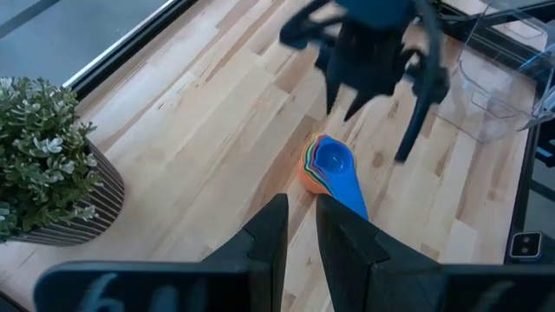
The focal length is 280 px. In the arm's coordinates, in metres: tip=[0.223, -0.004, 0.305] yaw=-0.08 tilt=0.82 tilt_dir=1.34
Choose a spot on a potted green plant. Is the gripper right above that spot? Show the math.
Potted green plant: at (61, 178)
Going straight down, the gripper lands at: (252, 271)
Gap right in the picture ≈ -0.181 m
Gap up in the picture ≈ 0.061 m
Picture right, in the arm's axes = (cos(yaw), sin(yaw)) = (cos(-0.08), sin(-0.08)) = (0.997, -0.080)
Picture up, in the arm's axes = (-sin(yaw), cos(yaw)) = (0.080, 0.997)
Move = gap right · picture right + gap up · picture up = -0.181 · (0.997, -0.080) + 0.061 · (0.080, 0.997) = (-0.176, 0.075) m
Target = tip + move = (0.223, -0.004) + (-0.176, 0.075) = (0.047, 0.071) m
Length of the move = √((-0.176)² + 0.075²) = 0.191 m
Lined up (within 0.02 m)? 0.191 ≥ 0.02, so no
